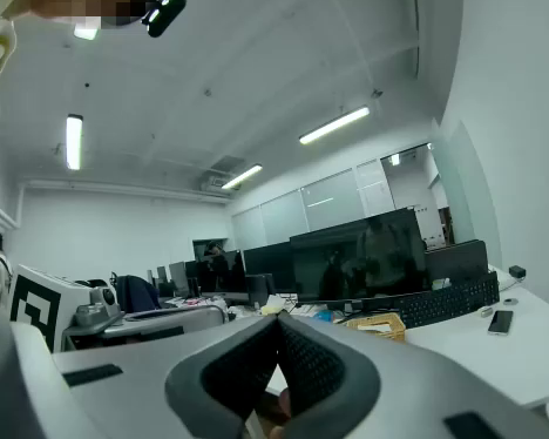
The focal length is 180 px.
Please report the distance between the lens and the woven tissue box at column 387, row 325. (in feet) About 1.4 feet.
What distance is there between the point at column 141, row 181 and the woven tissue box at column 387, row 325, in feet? About 14.8 feet.
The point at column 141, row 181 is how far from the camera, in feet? About 10.9 feet.
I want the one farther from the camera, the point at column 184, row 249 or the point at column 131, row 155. The point at column 184, row 249.
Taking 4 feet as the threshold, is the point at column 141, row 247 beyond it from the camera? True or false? True.
